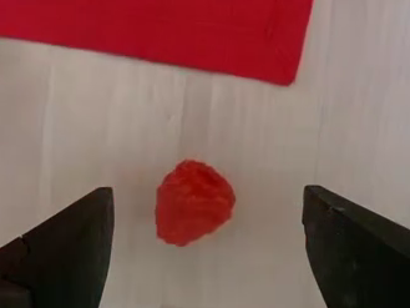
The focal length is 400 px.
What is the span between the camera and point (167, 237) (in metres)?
0.118

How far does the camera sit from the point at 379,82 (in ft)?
0.413

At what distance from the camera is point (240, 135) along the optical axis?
12.3 cm

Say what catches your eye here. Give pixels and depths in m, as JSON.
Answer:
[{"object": "small red berry", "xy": [195, 202], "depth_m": 0.112}]

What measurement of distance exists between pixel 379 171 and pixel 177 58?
0.226 ft

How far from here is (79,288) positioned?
0.249 ft

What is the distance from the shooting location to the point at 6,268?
0.060 meters

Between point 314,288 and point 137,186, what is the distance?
5.7 cm

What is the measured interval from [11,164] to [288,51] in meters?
0.090

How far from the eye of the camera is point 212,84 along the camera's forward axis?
0.122 metres

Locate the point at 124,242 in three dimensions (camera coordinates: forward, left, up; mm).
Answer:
(120, 24, -26)

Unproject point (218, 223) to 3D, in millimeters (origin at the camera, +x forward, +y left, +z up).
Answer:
(117, -4, -20)

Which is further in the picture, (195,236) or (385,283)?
(195,236)

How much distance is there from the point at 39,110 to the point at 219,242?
0.067 metres

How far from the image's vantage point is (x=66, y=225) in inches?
3.05

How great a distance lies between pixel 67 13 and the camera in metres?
0.118

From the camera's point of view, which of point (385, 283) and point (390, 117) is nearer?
point (385, 283)
